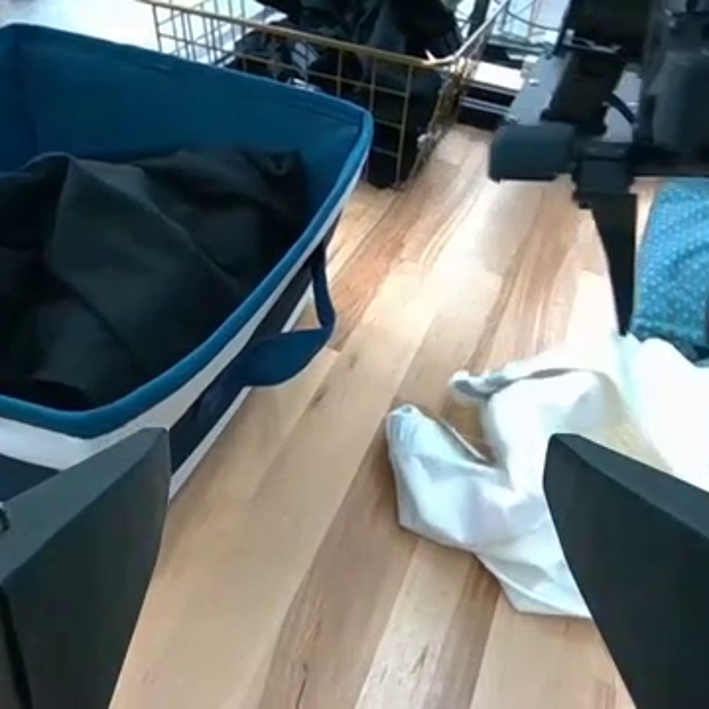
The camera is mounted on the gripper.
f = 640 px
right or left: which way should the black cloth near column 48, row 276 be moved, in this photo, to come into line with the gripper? Right.
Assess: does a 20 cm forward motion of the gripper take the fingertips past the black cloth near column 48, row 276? No.
